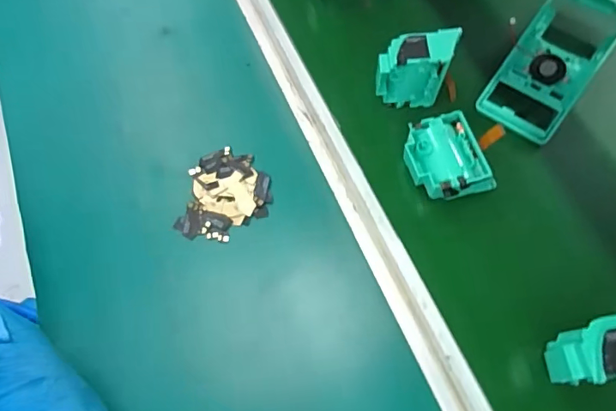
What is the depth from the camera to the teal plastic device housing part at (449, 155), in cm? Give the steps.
Edge pixels: (427, 118), (462, 196)
True size across the line of sight ≈ 8.2 cm
Size in the image = √((462 − 427)² + (196 − 118)²) = 85 px
Focal length ≈ 480 px
Distance = focal length × true size ÷ size in the image = 480 × 8.2 ÷ 85 = 46.3 cm
